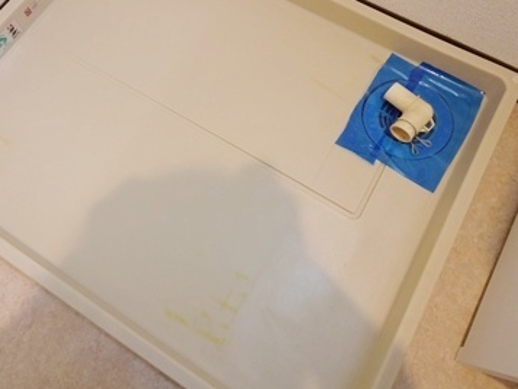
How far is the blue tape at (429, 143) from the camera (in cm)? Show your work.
Opposite edges: (362, 95), (462, 146)
Actual size ≈ 17.8 cm
Size in pixels = √((462 - 362)² + (146 - 95)²) = 112 px
Focal length ≈ 380 px
Depth = focal length · actual size / size in pixels = 380 · 17.8 / 112 = 60.4 cm
